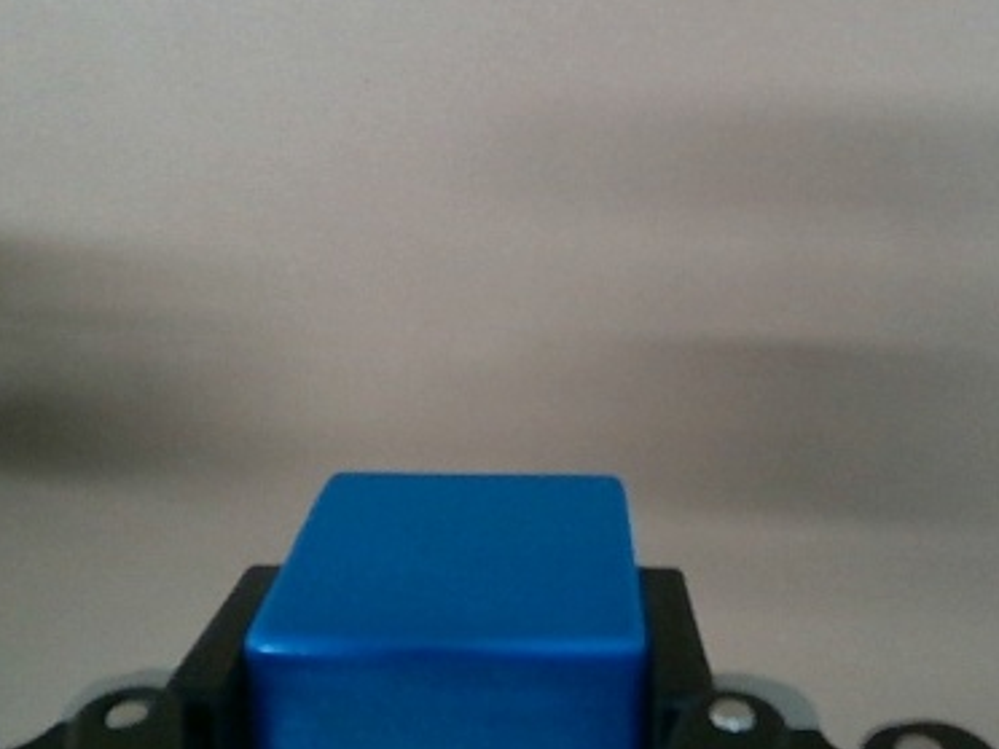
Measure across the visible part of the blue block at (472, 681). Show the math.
Real span ≈ 4.8 cm
Edges: (251, 681), (643, 681)
Span in pixels = 643 - 251 = 392 px
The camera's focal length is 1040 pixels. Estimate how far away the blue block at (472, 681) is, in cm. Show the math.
Distance from the camera = focal length × real span / span in pixels = 1040 × 4.8 / 392 = 12.7 cm
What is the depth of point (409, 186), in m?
0.324
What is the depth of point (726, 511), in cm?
34.5
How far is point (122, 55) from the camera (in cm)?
31.8
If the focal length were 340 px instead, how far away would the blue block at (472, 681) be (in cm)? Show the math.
Distance from the camera = focal length × real span / span in pixels = 340 × 4.8 / 392 = 4.2 cm
